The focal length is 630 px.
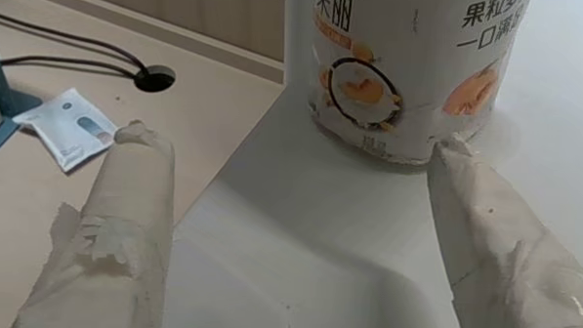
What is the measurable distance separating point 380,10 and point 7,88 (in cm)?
77.0

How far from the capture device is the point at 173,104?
873mm

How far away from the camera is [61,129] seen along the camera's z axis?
32.20 inches

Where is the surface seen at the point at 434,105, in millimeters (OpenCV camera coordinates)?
(34, -14, 155)

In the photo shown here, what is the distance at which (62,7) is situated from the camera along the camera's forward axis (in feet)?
3.31

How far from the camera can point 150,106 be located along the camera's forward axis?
0.87 m

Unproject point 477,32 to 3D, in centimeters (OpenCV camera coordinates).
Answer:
(4.0, -2.8, 14.1)

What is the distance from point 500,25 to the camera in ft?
0.48

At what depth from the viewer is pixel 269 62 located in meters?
0.91

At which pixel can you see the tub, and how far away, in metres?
(419,30), 0.139 metres

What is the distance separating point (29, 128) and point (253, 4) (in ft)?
1.12

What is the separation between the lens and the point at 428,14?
13.6 centimetres

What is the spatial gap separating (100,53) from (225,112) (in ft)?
0.76

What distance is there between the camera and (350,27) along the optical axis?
0.15 meters
